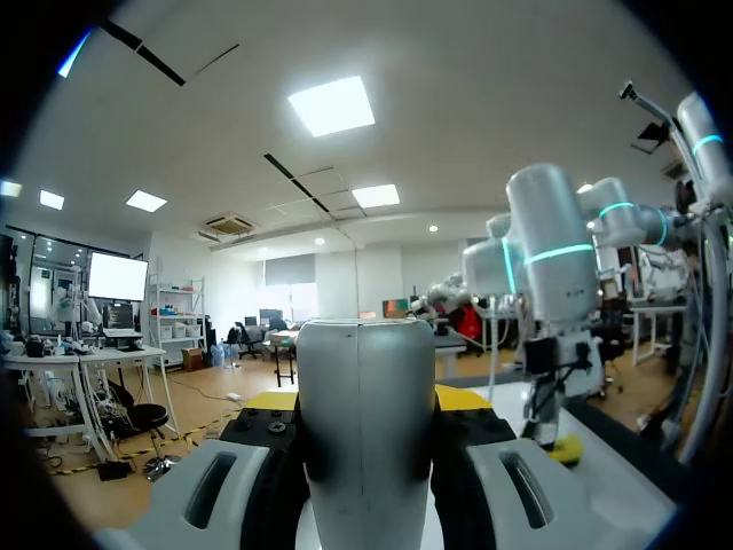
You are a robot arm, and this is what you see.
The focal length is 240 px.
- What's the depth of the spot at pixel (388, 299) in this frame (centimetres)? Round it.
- 490 cm
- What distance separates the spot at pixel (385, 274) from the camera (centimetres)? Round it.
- 497 cm
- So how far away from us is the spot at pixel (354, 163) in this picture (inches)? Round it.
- 99 in
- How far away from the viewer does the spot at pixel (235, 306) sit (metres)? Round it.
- 5.00 m
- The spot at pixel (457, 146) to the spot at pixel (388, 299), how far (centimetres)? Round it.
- 331 cm
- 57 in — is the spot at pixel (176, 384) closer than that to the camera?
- nope
